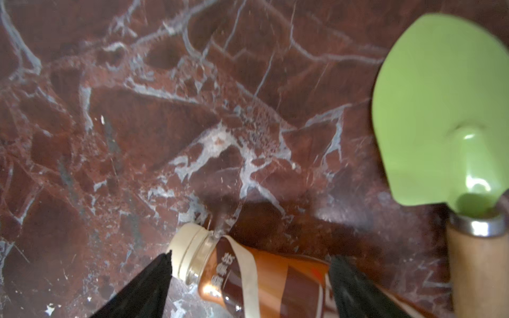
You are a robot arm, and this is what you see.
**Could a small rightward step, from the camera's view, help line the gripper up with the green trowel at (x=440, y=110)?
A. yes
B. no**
A

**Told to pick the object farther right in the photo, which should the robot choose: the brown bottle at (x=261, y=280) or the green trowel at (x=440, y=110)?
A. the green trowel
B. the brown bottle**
A

